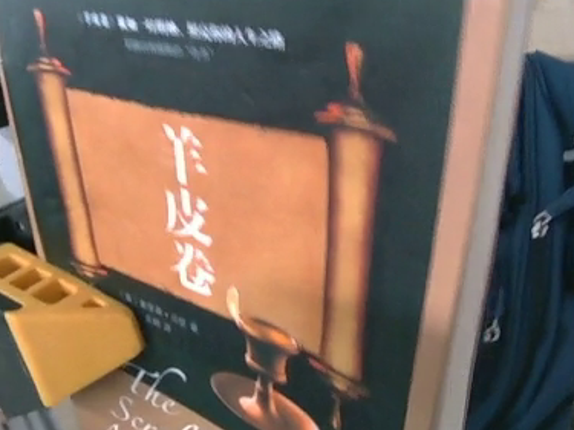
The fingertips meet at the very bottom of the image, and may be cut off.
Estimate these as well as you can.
### The book at x=264, y=100: lateral and vertical shift needed to align the TCP? A rough figure will do.
The gripper is lined up with the book at x=264, y=100 once it moves 0 centimeters to the left and 4 centimeters up.

### How far do I shift left or right to line up with the backpack at x=570, y=237? A rough figure will do.
Lining my fingers up with the backpack at x=570, y=237 takes a sideways move of 19 centimeters to the right.

### Along the viewing direction, how far away is the backpack at x=570, y=237? A rough figure will do.
The backpack at x=570, y=237 lies at roughly 40 centimeters from the camera.

### Compute the distance along the gripper's forward axis from the finger tips to the book at x=264, y=100. A rough figure will do.
To be level with the book at x=264, y=100, the gripper must still advance 4 centimeters.

